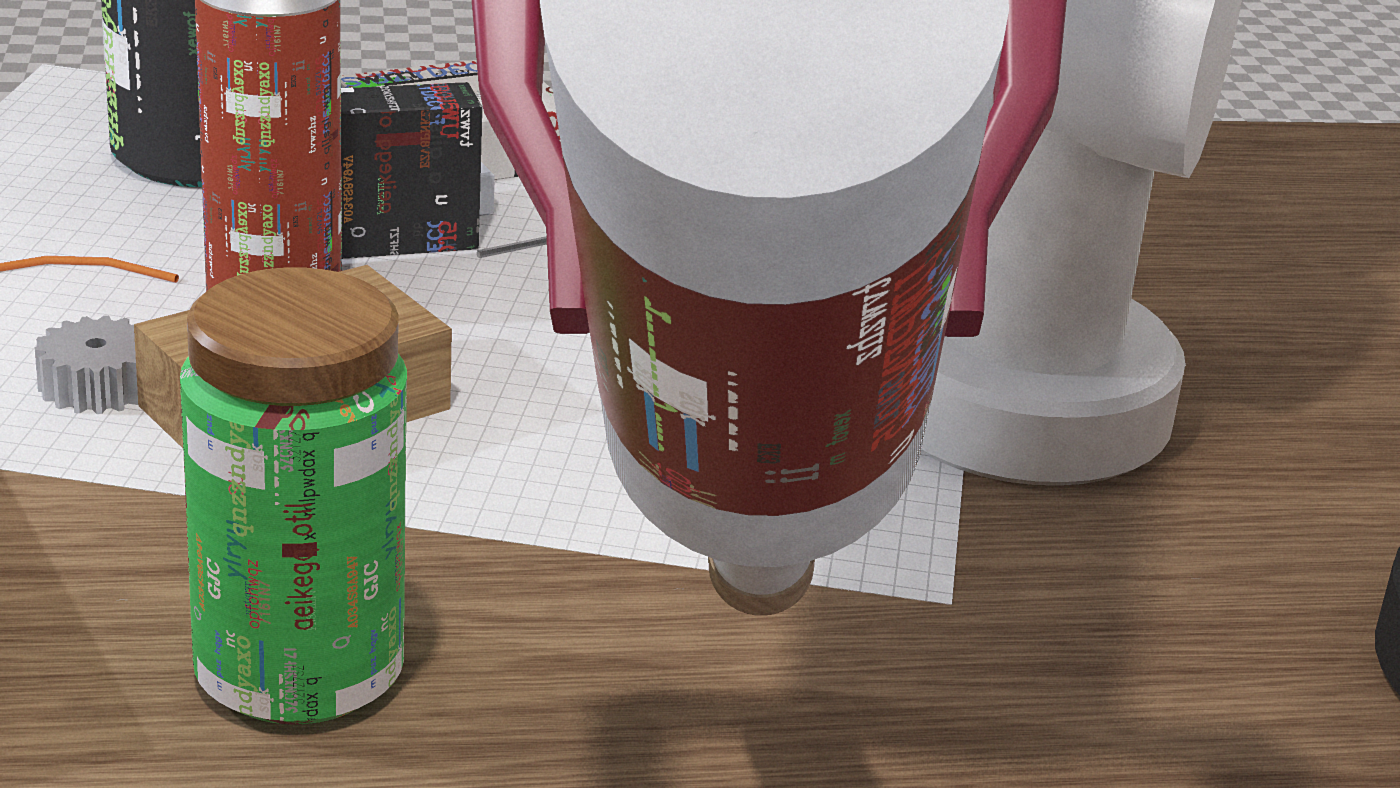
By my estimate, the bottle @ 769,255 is 15 inches from the camera.
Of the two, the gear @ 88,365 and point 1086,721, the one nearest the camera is point 1086,721.
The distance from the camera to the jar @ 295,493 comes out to 25 inches.
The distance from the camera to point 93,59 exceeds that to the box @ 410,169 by 71 inches.
